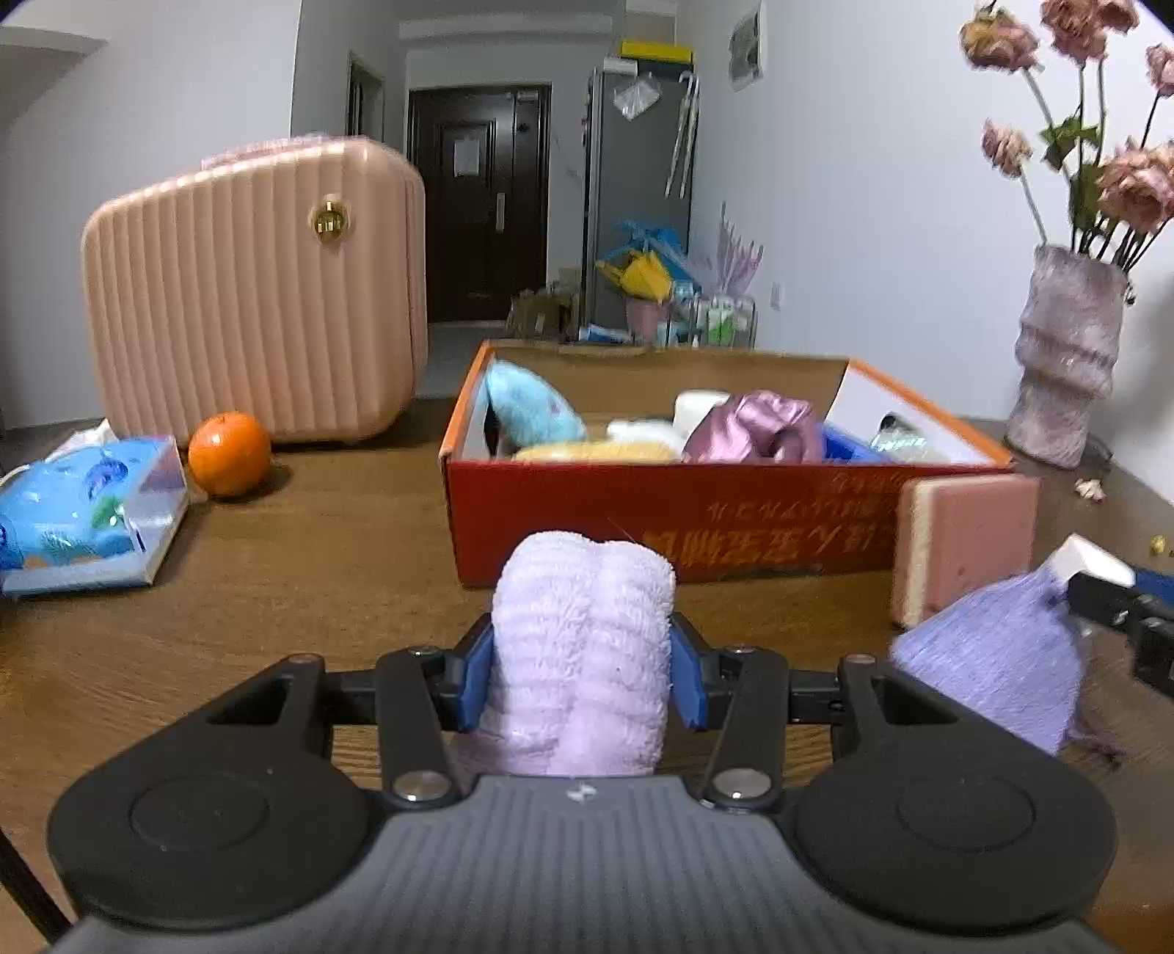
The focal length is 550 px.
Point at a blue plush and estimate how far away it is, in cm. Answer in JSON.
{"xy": [536, 415], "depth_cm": 33.6}
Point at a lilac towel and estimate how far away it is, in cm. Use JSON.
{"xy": [577, 700], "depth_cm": 11.9}
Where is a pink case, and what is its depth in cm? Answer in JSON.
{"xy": [218, 296], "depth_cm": 32.0}
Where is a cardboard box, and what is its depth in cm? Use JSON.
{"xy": [723, 521], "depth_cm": 24.9}
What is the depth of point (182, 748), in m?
0.054
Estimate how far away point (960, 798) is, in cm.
4.7
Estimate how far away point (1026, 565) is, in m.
0.222
